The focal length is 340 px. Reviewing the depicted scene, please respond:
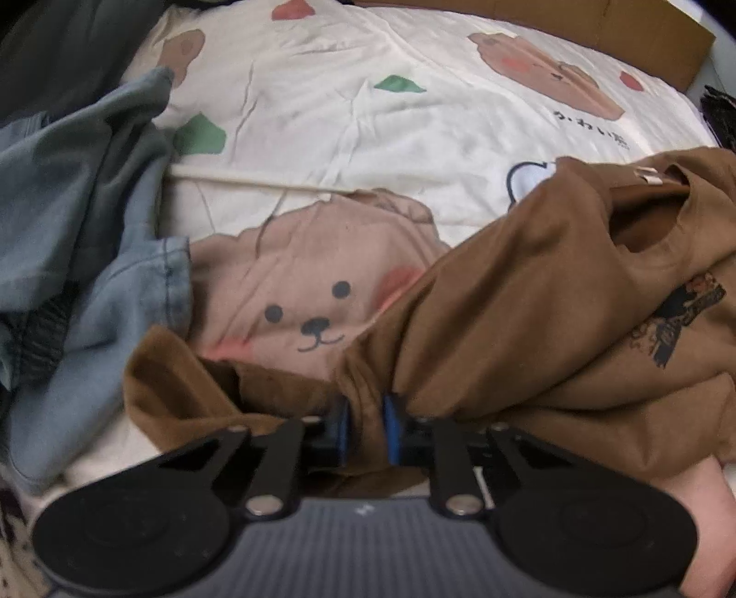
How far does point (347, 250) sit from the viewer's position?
0.206 meters

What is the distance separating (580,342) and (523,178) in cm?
15.9

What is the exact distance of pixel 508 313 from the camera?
0.138 m

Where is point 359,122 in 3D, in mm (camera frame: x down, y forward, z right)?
(-163, 262, -8)

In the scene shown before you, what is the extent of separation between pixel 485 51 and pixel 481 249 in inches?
15.18

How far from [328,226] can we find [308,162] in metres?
0.068

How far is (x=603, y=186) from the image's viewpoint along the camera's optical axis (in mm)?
158

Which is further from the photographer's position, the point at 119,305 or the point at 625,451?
the point at 119,305

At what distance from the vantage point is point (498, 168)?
238 millimetres

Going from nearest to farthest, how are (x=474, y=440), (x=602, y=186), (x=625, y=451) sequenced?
(x=474, y=440) < (x=625, y=451) < (x=602, y=186)

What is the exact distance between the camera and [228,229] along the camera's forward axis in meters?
0.220

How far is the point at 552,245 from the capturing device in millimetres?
144

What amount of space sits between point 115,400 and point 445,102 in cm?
35.7

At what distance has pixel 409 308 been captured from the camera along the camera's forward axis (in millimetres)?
152

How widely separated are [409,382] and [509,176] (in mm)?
186

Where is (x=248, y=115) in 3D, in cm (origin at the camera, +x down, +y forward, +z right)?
(-18.5, 27.0, -11.5)

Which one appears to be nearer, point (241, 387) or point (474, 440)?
point (474, 440)

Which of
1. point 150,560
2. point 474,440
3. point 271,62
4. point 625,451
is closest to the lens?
point 150,560

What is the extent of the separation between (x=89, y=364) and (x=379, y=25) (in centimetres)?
51.8

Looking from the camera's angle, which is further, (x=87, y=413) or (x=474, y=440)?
(x=87, y=413)

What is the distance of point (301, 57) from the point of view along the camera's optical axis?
315 millimetres

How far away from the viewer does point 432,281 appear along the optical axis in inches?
6.02

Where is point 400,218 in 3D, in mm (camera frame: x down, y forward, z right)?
(-59, 213, 20)
